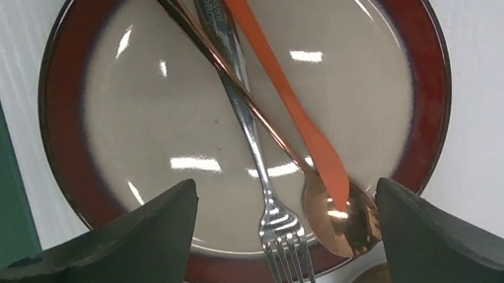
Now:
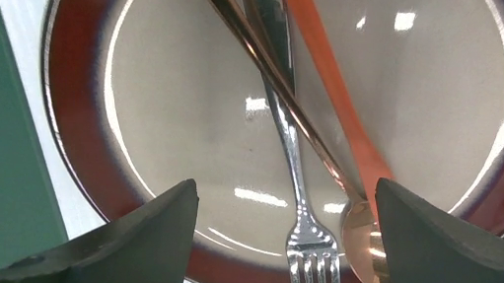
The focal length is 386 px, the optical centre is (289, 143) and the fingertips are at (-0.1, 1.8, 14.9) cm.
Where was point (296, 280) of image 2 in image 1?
[273, 263]
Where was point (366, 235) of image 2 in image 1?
[323, 201]
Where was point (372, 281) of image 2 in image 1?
[336, 245]
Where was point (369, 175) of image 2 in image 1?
[317, 149]
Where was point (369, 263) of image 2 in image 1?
[331, 228]
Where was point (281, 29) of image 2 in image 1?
[232, 42]
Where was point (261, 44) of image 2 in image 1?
[220, 55]
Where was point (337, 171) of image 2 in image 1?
[293, 152]
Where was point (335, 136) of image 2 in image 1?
[285, 122]
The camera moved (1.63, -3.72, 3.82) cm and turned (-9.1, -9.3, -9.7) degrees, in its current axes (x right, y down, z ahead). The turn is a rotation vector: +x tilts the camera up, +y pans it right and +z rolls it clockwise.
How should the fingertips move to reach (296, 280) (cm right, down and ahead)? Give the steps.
Match in image 1: (273, 263)
Lens distortion: small
Corrected for the turn = (273, 263) rotated by (9.1, 9.3, 9.7) degrees = (321, 200)
Disparity in y = 200 - 280 = -80 px
Pixels from centre = 200 - 143 = 57 px
Depth = (focal length * move down - pixels from centre * move ahead) / disparity = (386 * (-3.72) - 57 * 3.82) / (-80) = (-1435.92 - 217.74) / (-80) = -1653.66 / (-80) = 20.7 cm
Right of the camera = (x - centre x) * depth / focal length = (296 - 289) * 20.7 / 386 = 0.4 cm
Down from the camera = (y - centre y) * depth / focal length = (280 - 143) * 20.7 / 386 = 7.3 cm
Offset = (right, down, depth) - fingertips = (0.4, 7.3, 20.7) - (-0.1, 1.8, 14.9) = (0.5, 5.5, 5.8) cm
Between the fingers? no
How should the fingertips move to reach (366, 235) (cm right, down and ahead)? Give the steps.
Match in image 1: (323, 201)
Lens distortion: small
Corrected for the turn = (323, 201) rotated by (9.1, 9.3, 9.7) degrees = (381, 150)
Disparity in y = 150 - 235 = -85 px
Pixels from centre = 150 - 143 = 7 px
Depth = (focal length * move down - pixels from centre * move ahead) / disparity = (386 * (-3.72) - 7 * 3.82) / (-85) = (-1435.92 - 26.74) / (-85) = -1462.66 / (-85) = 17.2 cm
Right of the camera = (x - centre x) * depth / focal length = (366 - 289) * 17.2 / 386 = 3.4 cm
Down from the camera = (y - centre y) * depth / focal length = (235 - 143) * 17.2 / 386 = 4.1 cm
Offset = (right, down, depth) - fingertips = (3.4, 4.1, 17.2) - (-0.1, 1.8, 14.9) = (3.5, 2.3, 2.3) cm
Between the fingers? no
